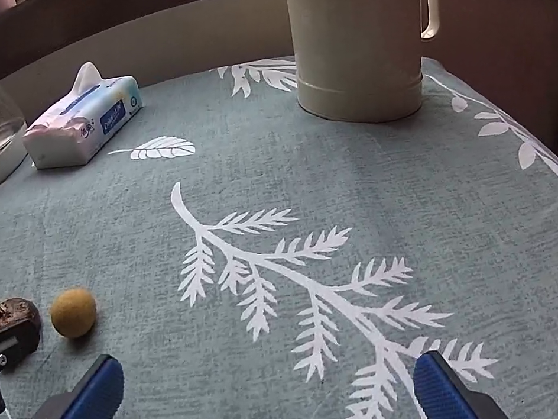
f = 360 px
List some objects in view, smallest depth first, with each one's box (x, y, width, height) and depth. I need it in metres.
1. yellow round fruit: [50, 287, 46, 52]; 0.173 m
2. white tissue pack: [23, 62, 120, 107]; 0.308 m

